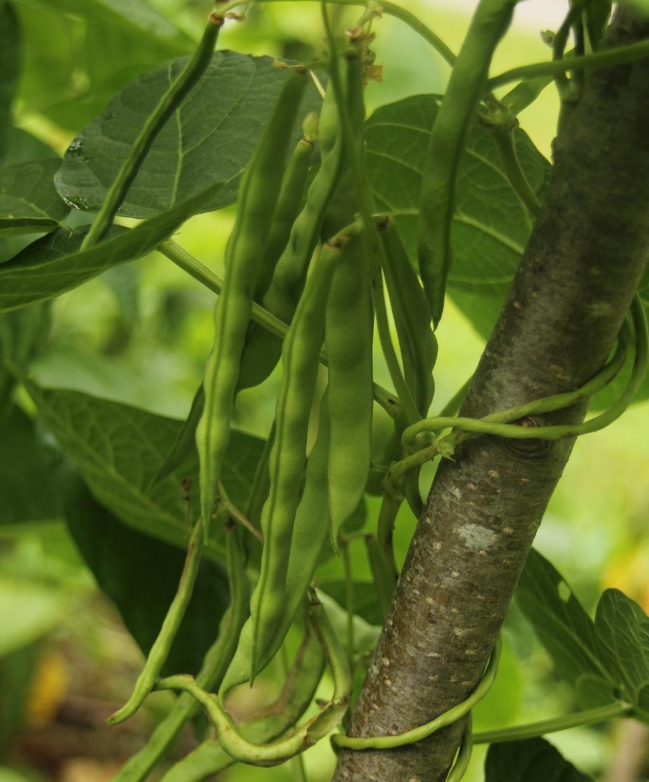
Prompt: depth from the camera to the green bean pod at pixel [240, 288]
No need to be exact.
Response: 0.37 meters

